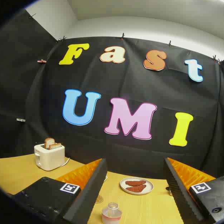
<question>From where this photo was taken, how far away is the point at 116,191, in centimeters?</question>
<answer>around 47.3 centimeters</answer>
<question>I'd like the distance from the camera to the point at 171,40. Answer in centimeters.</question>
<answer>around 89.6 centimeters</answer>
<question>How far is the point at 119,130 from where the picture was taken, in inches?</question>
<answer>around 31.7 inches</answer>
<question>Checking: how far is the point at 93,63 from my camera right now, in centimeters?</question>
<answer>around 96.5 centimeters</answer>
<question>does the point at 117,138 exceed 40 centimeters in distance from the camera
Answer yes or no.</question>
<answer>yes</answer>
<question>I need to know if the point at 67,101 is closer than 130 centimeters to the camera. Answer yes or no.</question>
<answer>yes</answer>
